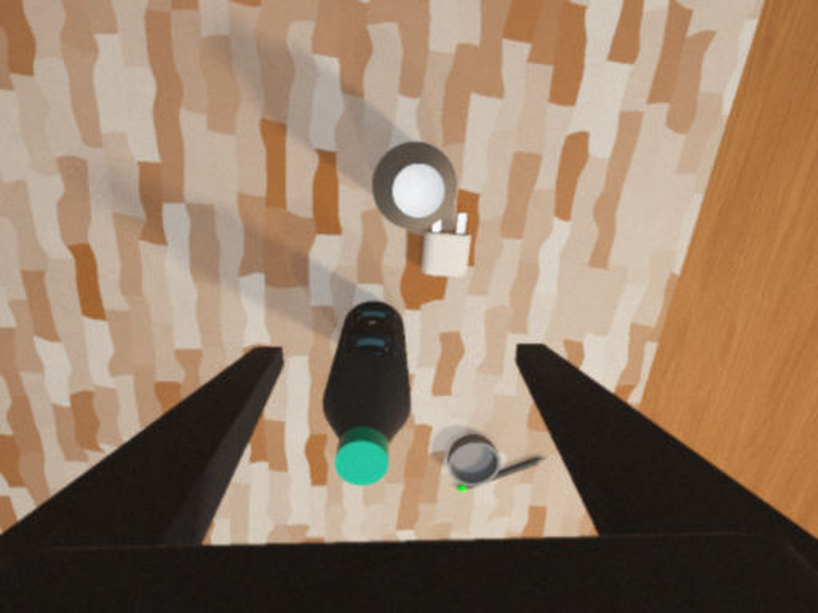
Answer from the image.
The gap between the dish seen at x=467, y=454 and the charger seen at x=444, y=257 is 0.18 metres.
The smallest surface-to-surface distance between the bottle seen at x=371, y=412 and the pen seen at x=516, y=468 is 0.18 metres.
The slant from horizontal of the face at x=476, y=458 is 0 degrees.
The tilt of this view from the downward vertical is 19 degrees.
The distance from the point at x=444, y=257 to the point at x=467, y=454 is 0.23 metres.
